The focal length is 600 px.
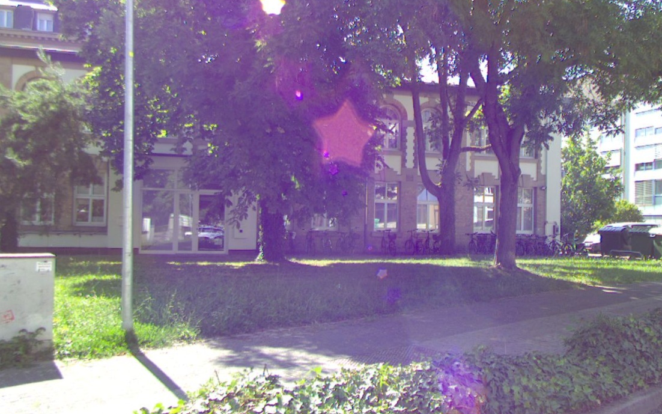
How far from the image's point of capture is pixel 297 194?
42.5ft

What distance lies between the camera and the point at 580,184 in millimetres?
43230

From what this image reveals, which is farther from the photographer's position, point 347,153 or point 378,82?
point 347,153

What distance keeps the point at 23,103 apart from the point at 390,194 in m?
17.5

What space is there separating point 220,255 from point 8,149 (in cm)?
741

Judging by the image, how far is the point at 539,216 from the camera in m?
28.9

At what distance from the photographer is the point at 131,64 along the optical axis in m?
6.80

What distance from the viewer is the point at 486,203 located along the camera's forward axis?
28.6 meters

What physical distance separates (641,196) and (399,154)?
3614cm

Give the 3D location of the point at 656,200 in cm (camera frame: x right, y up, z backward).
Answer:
(2885, 51, -5183)

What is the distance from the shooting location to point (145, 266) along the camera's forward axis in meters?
16.3

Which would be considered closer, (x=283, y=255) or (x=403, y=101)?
(x=283, y=255)

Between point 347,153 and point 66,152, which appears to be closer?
point 347,153

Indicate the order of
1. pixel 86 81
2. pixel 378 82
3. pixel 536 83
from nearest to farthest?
1. pixel 378 82
2. pixel 536 83
3. pixel 86 81

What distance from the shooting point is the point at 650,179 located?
52529mm

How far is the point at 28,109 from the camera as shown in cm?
1754

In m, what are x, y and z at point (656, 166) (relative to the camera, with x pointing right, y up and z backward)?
(28.89, 3.51, -51.88)

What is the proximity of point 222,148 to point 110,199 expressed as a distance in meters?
11.2

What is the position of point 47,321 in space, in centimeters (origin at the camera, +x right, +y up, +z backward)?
(-328, -128, -702)

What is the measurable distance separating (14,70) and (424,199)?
18.0 metres

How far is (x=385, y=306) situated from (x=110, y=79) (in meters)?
12.8

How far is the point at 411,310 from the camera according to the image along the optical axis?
8920mm

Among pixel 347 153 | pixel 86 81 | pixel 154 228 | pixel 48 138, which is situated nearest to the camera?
pixel 347 153
